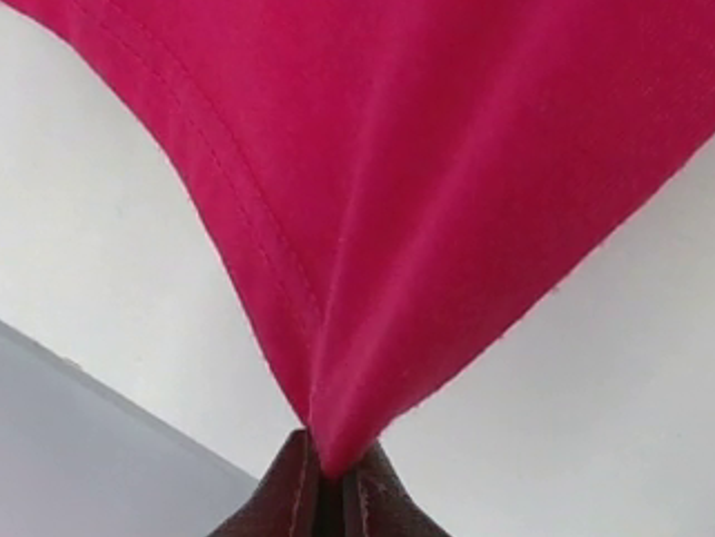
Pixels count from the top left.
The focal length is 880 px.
nearer the camera, the spot at <194, 208> or the spot at <317, 157> ... the spot at <317, 157>
spatial distance the spot at <317, 157> to the spot at <544, 333> ... 68 millimetres
Distance (the spot at <7, 477>, the spot at <194, 208>) ... 173 millimetres
nearer the camera, the spot at <116, 413> or the spot at <544, 333> ... the spot at <544, 333>
depth to the spot at <152, 290> ... 252 millimetres
closer to camera (the spot at <375, 402> vs the spot at <7, 477>) ... the spot at <375, 402>
